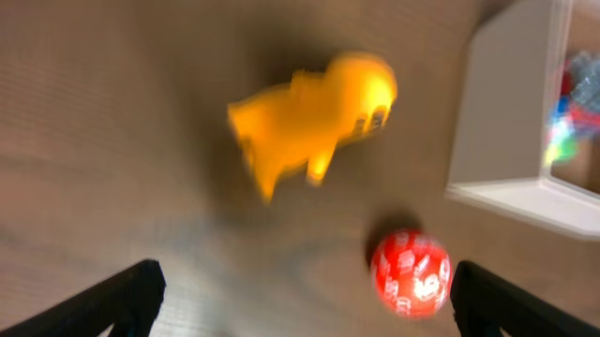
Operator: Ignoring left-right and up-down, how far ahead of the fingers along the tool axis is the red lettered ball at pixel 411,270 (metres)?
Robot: 0.099 metres
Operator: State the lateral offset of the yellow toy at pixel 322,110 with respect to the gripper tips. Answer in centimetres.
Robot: 1.5 centimetres right
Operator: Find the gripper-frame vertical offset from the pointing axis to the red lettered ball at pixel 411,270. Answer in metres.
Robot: 0.095 metres down
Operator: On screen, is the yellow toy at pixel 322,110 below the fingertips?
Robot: nope
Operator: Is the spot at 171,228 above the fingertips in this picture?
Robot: yep
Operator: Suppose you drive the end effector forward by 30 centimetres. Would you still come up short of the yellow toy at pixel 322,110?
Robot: nope
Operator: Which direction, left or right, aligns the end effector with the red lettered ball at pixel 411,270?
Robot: right
